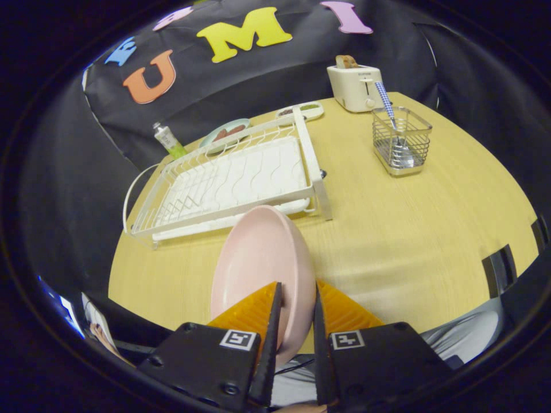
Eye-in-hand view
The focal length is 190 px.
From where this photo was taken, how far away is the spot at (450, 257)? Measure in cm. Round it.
14 cm
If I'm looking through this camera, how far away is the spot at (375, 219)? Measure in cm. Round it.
23 cm
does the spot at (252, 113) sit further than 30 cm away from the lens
yes
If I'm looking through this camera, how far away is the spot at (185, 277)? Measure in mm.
281 mm
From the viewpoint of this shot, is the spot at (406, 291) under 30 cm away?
yes
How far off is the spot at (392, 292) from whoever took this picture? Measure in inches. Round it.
6 in
